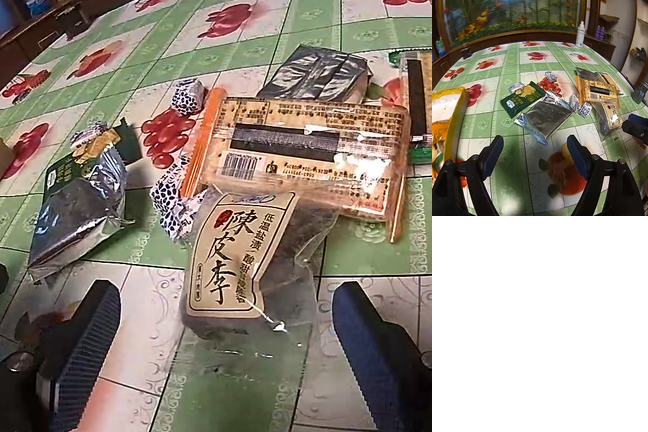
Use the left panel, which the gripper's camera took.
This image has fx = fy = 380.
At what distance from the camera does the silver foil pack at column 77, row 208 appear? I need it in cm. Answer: approx. 22.5 centimetres
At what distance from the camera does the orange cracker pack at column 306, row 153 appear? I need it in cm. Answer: approx. 17.9 centimetres
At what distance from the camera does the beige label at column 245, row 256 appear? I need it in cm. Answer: approx. 14.3 centimetres
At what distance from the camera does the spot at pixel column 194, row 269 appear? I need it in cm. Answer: approx. 15.7 centimetres
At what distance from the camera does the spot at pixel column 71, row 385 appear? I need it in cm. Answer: approx. 7.8 centimetres
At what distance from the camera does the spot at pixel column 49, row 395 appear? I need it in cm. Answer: approx. 7.0 centimetres
